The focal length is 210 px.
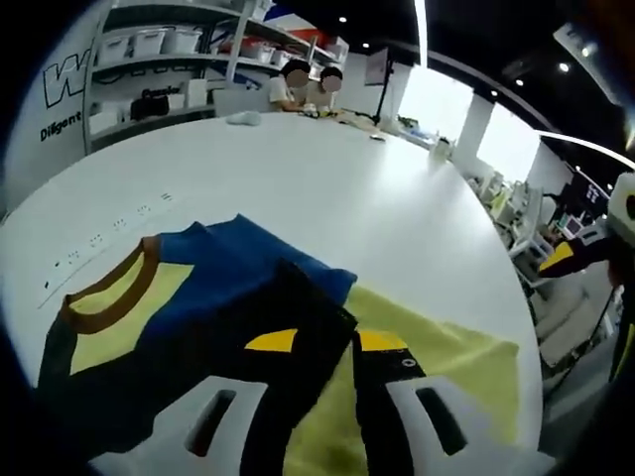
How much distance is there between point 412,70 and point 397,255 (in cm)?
588.2

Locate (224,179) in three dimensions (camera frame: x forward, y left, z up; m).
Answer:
(0.304, 0.157, 0.094)

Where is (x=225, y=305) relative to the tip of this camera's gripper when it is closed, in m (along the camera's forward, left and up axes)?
(0.016, 0.069, 0.000)

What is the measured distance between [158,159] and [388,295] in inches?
19.65

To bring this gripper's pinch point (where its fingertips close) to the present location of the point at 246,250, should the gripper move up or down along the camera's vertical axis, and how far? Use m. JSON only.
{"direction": "up", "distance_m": 0.039}

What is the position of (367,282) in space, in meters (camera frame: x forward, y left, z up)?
(0.202, -0.045, -0.043)

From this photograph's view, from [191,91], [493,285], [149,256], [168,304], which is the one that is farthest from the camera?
[191,91]

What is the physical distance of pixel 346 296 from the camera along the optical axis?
17.2 cm

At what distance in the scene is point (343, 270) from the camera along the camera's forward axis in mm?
191

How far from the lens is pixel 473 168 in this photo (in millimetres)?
4177

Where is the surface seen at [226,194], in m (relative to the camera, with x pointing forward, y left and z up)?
(0.269, 0.134, 0.061)

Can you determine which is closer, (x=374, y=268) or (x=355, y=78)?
(x=374, y=268)

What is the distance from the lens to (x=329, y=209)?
0.295 metres

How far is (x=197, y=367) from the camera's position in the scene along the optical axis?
9.6 centimetres

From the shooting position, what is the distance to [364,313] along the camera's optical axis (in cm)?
16.5

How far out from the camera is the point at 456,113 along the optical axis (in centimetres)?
374.1

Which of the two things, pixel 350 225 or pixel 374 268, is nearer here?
pixel 374 268

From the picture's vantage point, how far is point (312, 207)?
290mm

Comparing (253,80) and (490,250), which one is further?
(253,80)

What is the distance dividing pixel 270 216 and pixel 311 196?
8.6 centimetres

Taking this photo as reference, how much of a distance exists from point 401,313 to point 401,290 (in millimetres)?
39

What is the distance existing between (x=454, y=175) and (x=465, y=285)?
93.5 cm

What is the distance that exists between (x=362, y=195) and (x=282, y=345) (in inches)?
12.35

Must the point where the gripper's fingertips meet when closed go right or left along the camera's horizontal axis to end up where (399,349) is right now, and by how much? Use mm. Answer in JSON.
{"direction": "right", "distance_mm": 38}

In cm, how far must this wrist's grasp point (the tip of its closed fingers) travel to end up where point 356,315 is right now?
5.2

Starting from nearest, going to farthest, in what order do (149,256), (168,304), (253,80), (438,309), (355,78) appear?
(168,304)
(149,256)
(438,309)
(253,80)
(355,78)

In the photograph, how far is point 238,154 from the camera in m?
0.409
